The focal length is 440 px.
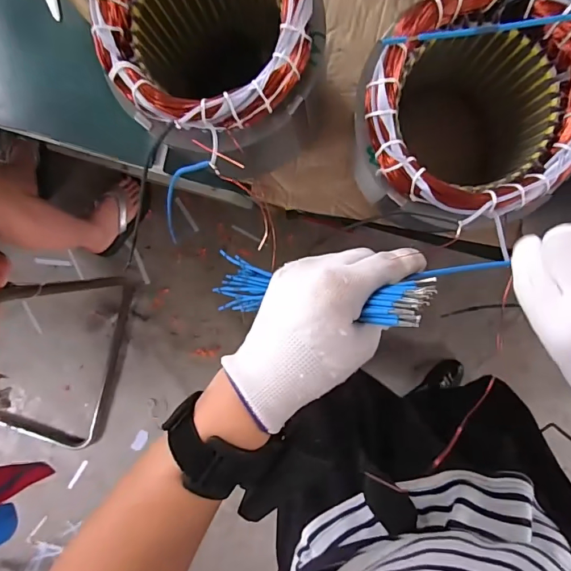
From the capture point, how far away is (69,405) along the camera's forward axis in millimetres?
1367

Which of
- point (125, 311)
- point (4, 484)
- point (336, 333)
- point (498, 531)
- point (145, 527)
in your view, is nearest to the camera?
point (336, 333)

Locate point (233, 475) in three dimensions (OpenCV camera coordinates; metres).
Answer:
(-0.029, 0.111, 0.251)

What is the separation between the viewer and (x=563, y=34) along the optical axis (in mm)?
263

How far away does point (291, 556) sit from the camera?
15.83 inches

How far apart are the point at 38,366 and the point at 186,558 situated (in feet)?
4.223

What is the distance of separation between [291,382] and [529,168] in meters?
0.210

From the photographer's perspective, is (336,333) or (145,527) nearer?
(336,333)

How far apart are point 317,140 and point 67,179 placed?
110.9cm

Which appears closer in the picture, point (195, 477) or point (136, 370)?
point (195, 477)

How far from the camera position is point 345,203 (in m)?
0.430

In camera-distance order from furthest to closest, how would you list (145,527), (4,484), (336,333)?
1. (4,484)
2. (145,527)
3. (336,333)

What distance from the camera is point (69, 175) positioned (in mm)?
1303

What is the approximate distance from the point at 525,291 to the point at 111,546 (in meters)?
0.276

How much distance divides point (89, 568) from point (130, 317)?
1.113 m

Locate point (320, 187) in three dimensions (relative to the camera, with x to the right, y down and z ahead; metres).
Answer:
(0.037, -0.095, 0.434)

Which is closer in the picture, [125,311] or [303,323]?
[303,323]

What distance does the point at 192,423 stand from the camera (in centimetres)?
25.4

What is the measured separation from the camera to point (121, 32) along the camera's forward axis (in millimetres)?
299

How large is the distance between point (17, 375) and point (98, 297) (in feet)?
1.201

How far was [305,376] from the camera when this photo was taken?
24.1 cm

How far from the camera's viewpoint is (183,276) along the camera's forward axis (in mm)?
1303

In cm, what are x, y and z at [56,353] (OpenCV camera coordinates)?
(-69.9, 21.6, 137.3)
